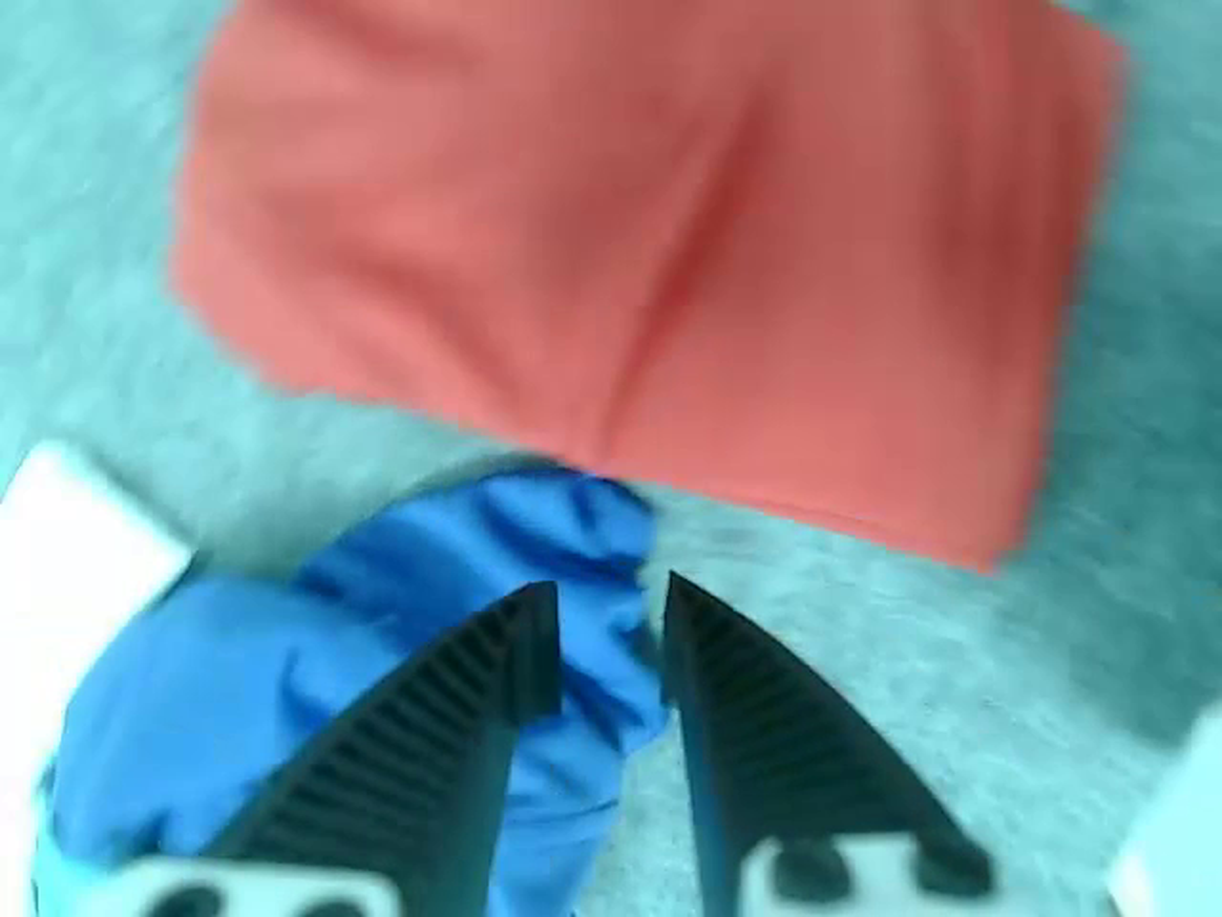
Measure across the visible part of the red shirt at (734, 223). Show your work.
Physical span ≈ 20.2 cm
Opposite edges: (197, 105), (1068, 297)
Apparent span = √((1068 - 197)² + (297 - 105)²) = 892 px
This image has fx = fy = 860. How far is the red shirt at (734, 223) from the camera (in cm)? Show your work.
Distance = focal length · physical span / apparent span = 860 · 20.2 / 892 = 19.5 cm
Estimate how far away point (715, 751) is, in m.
0.094
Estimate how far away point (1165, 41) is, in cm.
15.5
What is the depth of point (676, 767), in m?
0.231
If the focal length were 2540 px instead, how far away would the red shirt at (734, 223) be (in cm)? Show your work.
Distance = focal length · physical span / apparent span = 2540 · 20.2 / 892 = 57.5 cm
